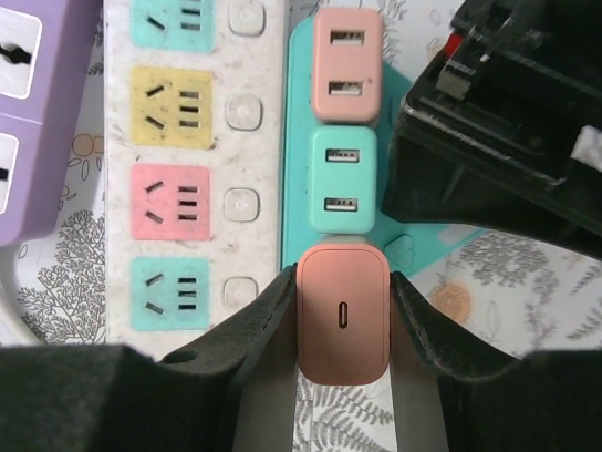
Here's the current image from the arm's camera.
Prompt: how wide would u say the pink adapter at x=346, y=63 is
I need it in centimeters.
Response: 2.5 cm

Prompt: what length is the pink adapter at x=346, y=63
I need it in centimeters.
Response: 4.0 cm

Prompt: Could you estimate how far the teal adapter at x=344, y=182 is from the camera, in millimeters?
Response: 161 mm

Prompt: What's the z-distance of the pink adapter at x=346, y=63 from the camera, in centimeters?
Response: 15.6 cm

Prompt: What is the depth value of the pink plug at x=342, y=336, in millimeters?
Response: 127 mm

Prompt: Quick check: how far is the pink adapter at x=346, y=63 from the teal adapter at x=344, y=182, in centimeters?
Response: 4.3 cm

